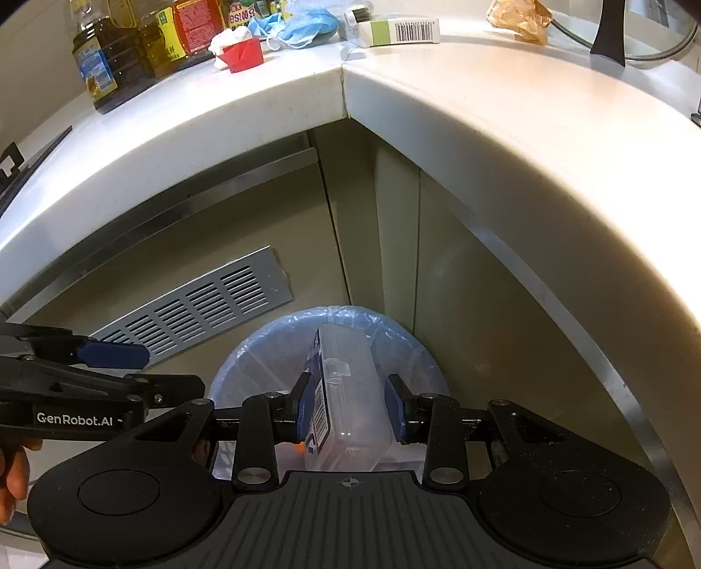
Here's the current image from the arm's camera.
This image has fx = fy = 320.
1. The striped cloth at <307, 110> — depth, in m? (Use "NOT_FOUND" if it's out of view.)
NOT_FOUND
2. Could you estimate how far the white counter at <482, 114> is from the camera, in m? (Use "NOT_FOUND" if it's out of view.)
0.11 metres
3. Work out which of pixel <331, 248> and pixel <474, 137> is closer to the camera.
pixel <474, 137>
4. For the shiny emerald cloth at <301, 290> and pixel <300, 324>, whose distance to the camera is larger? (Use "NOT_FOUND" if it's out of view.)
NOT_FOUND
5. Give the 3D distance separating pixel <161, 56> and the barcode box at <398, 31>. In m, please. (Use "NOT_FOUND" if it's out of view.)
0.42 metres
